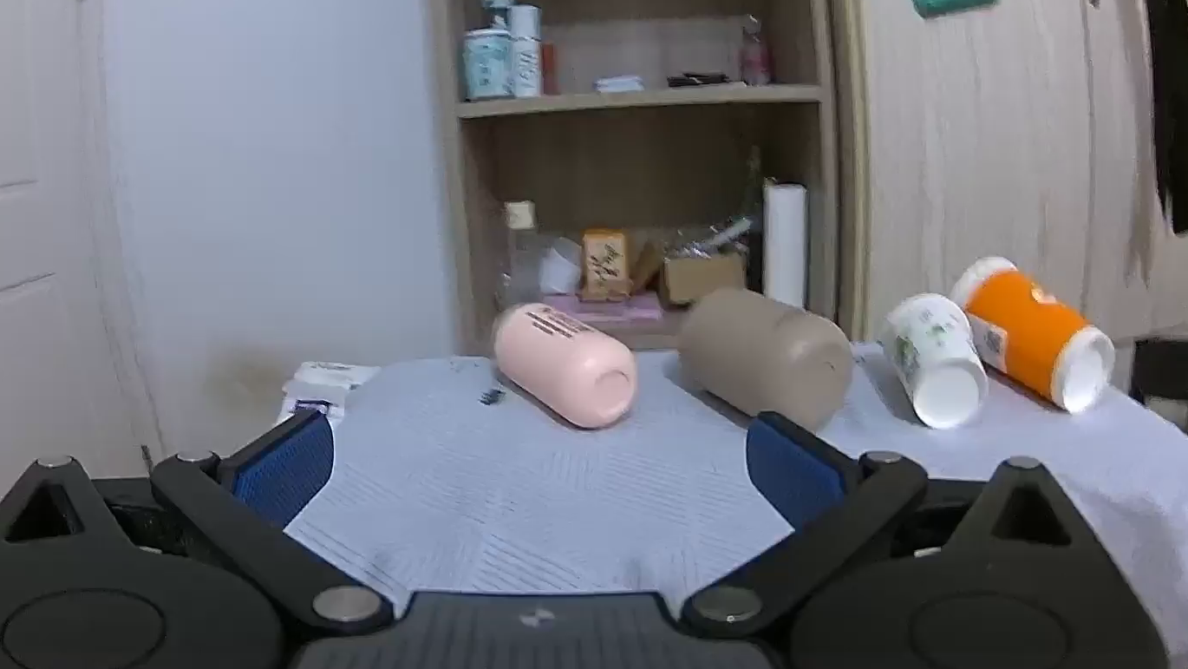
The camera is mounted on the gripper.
Q: I'd like to know the width of the pink cup seen at (570, 365). [inches]
A: 2.3in
Q: What's the range from the camera to the orange paper cup seen at (1028, 334), in inches?
A: 14.2in
Q: I'm trying to figure out if the grey-white cloth seen at (449, 490) or the pink cup seen at (570, 365) is closer to the camera. Which?
A: the grey-white cloth
